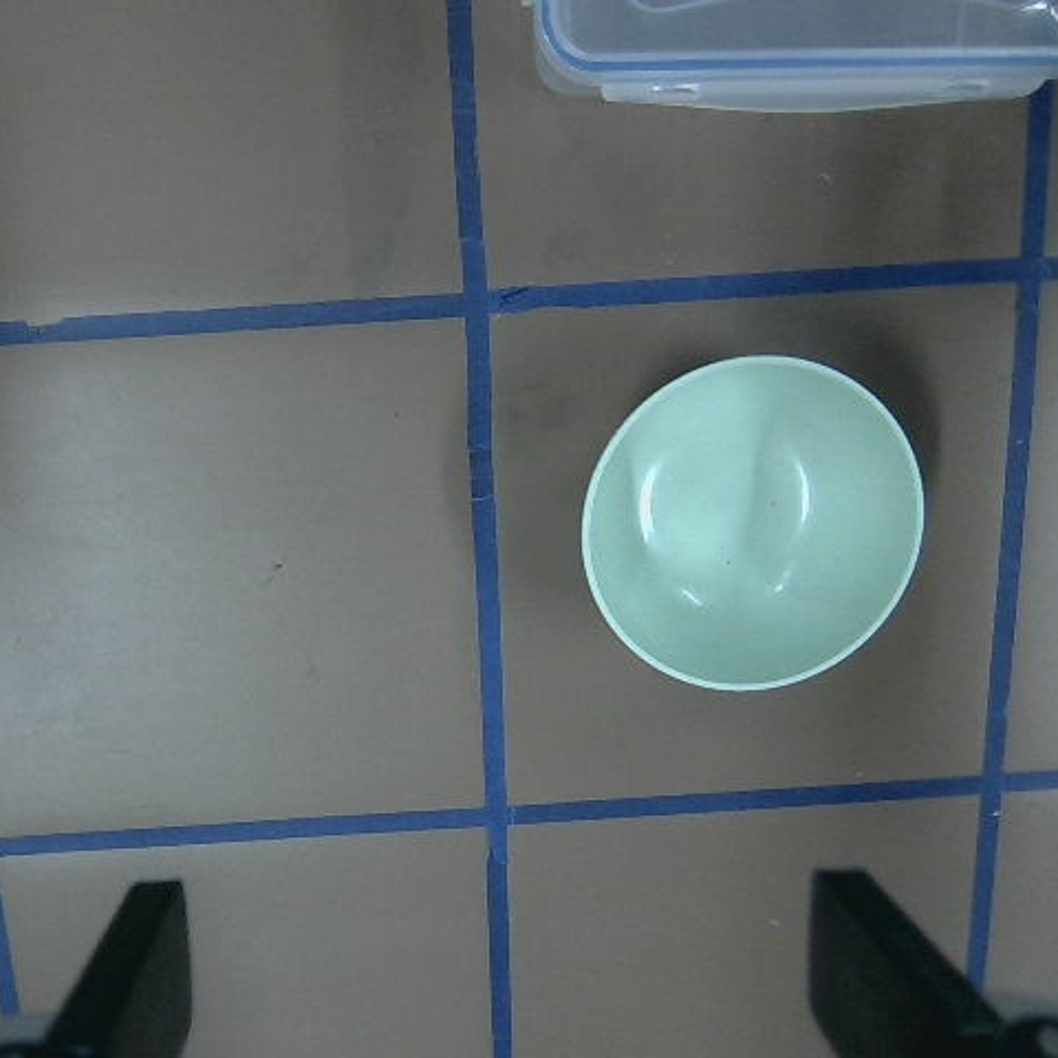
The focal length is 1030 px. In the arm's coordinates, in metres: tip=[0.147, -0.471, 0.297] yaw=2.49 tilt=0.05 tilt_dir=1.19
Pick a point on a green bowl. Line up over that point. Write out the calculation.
Green bowl: at (752, 508)
Going straight down, the gripper lands at: (436, 552)
Error right in the picture ≈ 0.139 m
Error up in the picture ≈ 0.018 m
Picture right, in the arm's axes = (cos(yaw), sin(yaw)) = (cos(2.49), sin(2.49)) = (-0.795, 0.606)
Picture up, in the arm's axes = (-sin(yaw), cos(yaw)) = (-0.606, -0.795)
Move = error right × picture right + error up × picture up = 0.139 × (-0.795, 0.606) + 0.018 × (-0.606, -0.795) = (-0.121, 0.070) m
Target = tip + move = (0.147, -0.471) + (-0.121, 0.070) = (0.026, -0.401) m
Length of the move = √((-0.121)² + 0.070²) = 0.140 m
Lined up before moving (within 0.02 m)? 0.140 ≥ 0.02, so no
